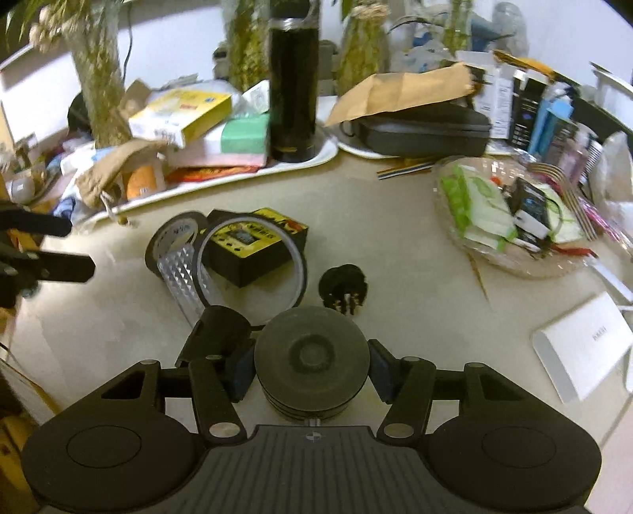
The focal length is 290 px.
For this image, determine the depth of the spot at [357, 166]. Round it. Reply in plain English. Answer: Close to 0.39 metres.
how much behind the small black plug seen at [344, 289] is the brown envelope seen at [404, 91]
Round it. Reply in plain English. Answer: 0.10 metres, approximately.
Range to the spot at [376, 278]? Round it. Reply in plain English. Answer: Estimated at 0.26 metres.
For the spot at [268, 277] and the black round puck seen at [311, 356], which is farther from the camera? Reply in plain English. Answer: That's the spot at [268, 277].
